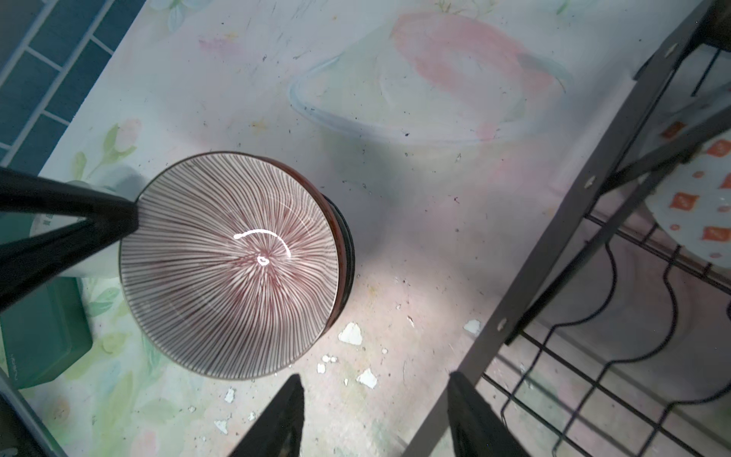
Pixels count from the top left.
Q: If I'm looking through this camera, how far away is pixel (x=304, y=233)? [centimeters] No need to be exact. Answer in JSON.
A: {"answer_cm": 15}
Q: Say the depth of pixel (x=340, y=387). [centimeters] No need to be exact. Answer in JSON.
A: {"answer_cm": 22}
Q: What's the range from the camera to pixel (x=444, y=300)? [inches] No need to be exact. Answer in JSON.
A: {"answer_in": 8}
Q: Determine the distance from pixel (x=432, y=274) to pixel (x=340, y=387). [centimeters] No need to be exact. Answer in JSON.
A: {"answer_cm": 12}
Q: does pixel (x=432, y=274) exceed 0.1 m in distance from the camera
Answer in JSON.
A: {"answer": true}
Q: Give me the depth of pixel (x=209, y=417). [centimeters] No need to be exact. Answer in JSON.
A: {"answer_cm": 24}
